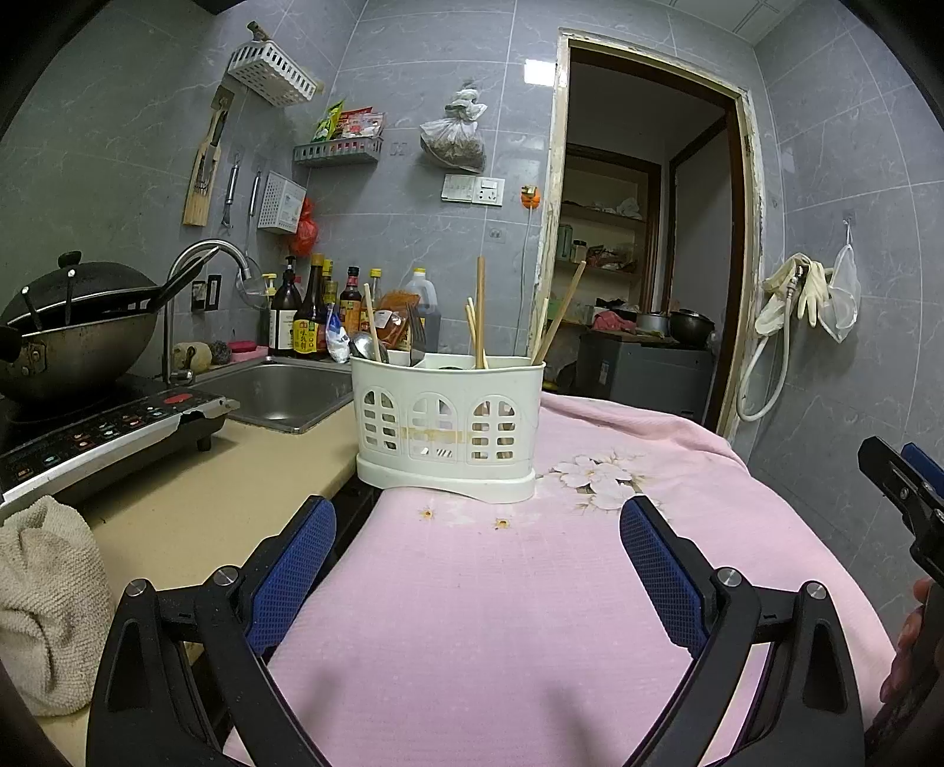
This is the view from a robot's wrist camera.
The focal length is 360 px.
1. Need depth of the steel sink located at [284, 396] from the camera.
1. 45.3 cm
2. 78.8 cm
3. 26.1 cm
2
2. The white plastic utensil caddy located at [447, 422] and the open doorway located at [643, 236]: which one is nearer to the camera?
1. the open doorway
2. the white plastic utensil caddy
2
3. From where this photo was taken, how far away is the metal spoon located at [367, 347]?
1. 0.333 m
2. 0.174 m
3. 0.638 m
1
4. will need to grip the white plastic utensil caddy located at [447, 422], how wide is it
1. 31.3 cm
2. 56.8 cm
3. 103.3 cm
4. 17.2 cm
4
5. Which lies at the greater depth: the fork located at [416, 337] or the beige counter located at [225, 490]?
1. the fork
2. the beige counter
1
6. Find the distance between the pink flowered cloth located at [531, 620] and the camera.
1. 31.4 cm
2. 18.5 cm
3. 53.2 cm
2
